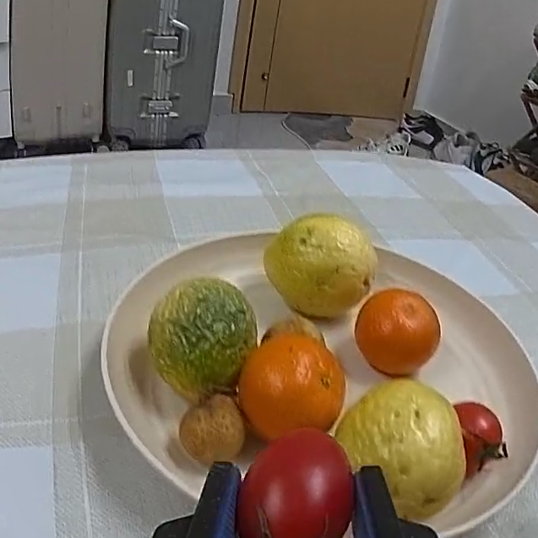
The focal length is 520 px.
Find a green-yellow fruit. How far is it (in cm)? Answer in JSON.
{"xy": [404, 426], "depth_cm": 16.1}
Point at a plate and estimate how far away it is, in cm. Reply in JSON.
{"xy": [479, 361], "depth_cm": 26.0}
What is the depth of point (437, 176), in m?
0.506
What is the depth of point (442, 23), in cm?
201.6
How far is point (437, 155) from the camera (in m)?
1.900
